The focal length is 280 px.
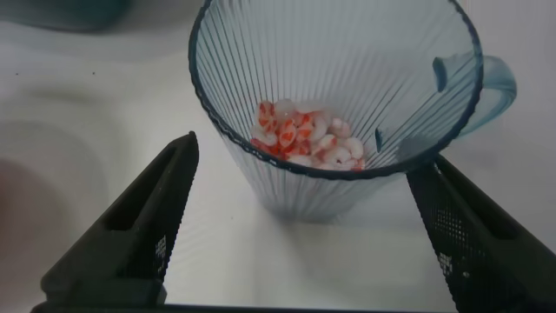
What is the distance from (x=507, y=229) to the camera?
7.9cm

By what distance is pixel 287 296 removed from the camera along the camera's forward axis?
0.512ft

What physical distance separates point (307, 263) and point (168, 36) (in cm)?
19.8

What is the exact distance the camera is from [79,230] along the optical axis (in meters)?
0.168

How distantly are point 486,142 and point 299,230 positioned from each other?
0.470ft

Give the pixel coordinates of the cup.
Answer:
(300, 186)

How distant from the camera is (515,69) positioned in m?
0.215

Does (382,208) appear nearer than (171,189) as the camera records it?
No

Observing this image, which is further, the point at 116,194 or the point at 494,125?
the point at 494,125

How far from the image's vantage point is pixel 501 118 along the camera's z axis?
19.9 centimetres

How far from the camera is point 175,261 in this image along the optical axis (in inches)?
6.38

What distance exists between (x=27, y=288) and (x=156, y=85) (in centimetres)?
14.5

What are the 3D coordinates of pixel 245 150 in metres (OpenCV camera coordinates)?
(-0.008, -0.002, 0.070)

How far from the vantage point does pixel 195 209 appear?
6.82 inches

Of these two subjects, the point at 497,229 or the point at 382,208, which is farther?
the point at 382,208

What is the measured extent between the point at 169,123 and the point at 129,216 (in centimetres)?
12.1

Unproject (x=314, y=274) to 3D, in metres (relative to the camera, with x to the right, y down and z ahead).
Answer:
(0.022, 0.065, 0.161)

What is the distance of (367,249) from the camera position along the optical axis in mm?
166
